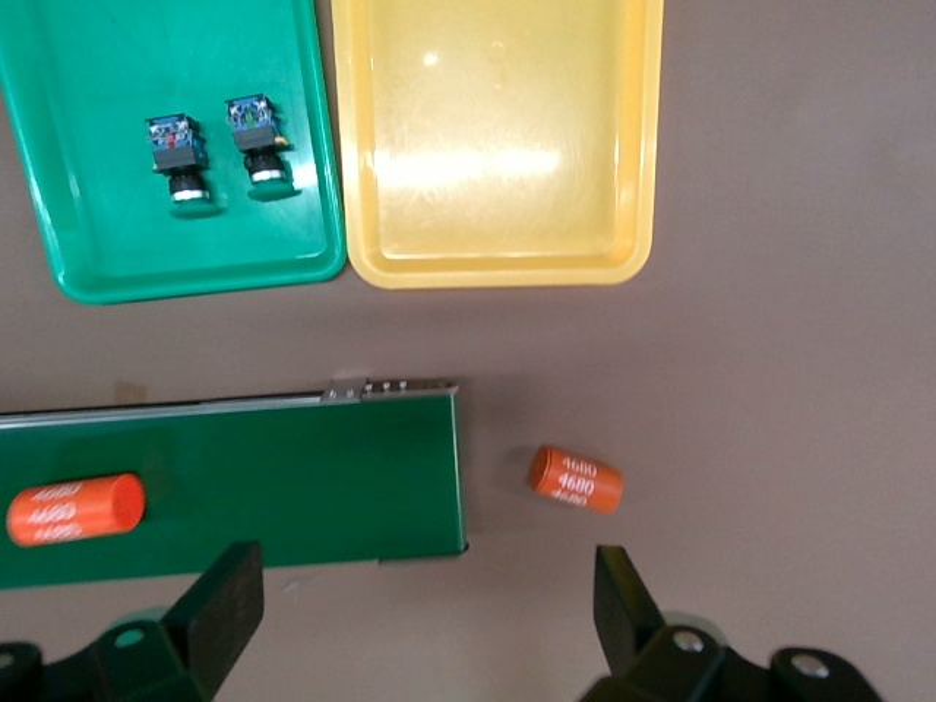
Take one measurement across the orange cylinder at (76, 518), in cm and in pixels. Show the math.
True size ≈ 4.7 cm
Edges: (71, 483), (80, 539)
Size in pixels = √((80 - 71)² + (539 - 483)²) = 57 px
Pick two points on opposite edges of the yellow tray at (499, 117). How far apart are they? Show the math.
True size ≈ 26.6 cm
Edges: (341, 144), (655, 144)
Size in pixels = 655 - 341 = 314 px
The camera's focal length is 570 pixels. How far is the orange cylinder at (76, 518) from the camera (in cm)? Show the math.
Depth = focal length · true size / size in pixels = 570 · 4.7 / 57 = 47.0 cm
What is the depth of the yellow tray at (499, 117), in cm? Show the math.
Depth = focal length · true size / size in pixels = 570 · 26.6 / 314 = 48.3 cm
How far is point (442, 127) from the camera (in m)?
0.493
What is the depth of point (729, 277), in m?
0.536
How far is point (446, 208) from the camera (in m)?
0.509
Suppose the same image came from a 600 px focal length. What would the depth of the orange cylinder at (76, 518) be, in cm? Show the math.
Depth = focal length · true size / size in pixels = 600 · 4.7 / 57 = 49.5 cm
